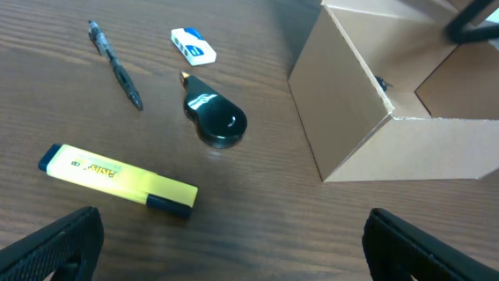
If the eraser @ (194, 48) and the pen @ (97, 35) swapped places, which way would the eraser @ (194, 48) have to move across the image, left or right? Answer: left
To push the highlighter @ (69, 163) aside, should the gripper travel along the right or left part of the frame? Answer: left
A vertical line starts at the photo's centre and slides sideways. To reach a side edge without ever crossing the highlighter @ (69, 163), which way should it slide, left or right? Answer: right
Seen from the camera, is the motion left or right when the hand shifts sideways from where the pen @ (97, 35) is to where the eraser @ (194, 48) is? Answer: right
